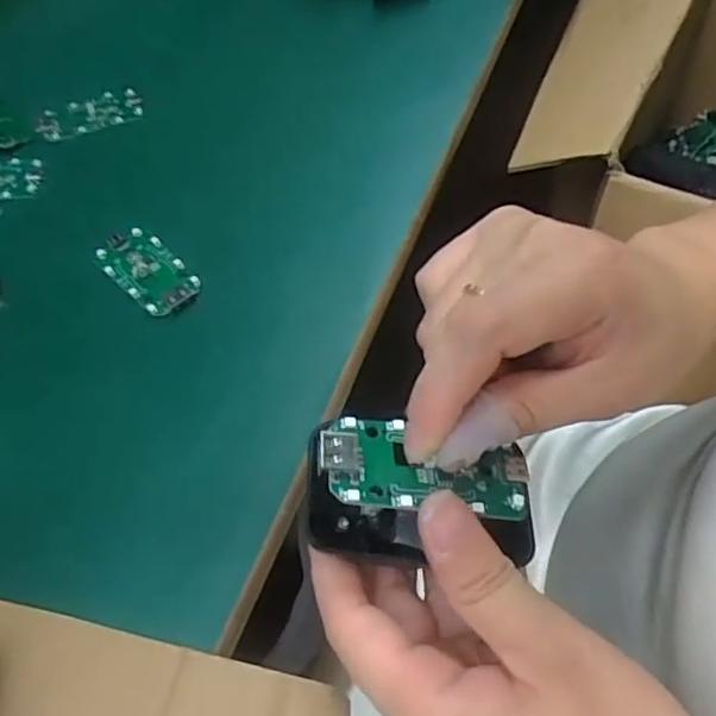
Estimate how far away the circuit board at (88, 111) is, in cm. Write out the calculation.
Edges: (34, 130), (142, 100)
True size ≈ 6.9 cm
Size in pixels = √((142 − 34)² + (130 − 100)²) = 112 px
Focal length ≈ 660 px
Distance from the camera = focal length × true size / size in pixels = 660 × 6.9 / 112 = 40.7 cm
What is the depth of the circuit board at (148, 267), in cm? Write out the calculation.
Edges: (111, 237), (185, 306)
True size ≈ 5.1 cm
Size in pixels = √((185 − 111)² + (306 − 237)²) = 101 px
Distance from the camera = focal length × true size / size in pixels = 660 × 5.1 / 101 = 33.3 cm
